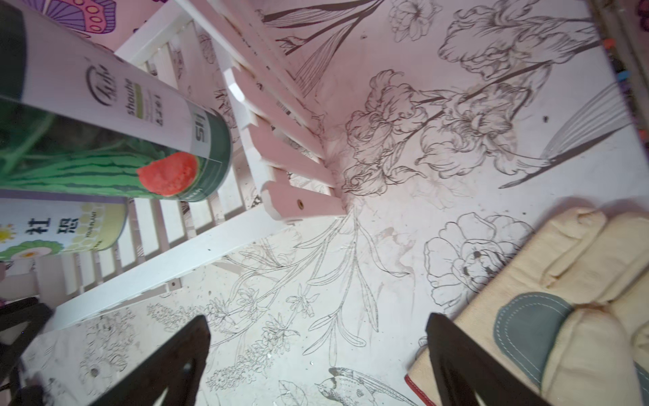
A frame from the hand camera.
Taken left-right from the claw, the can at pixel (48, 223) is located 8.2 in to the left.
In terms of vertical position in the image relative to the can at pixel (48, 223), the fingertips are further down.
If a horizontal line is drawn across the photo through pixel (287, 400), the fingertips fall above it.
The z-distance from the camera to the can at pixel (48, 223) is 6.9 in.
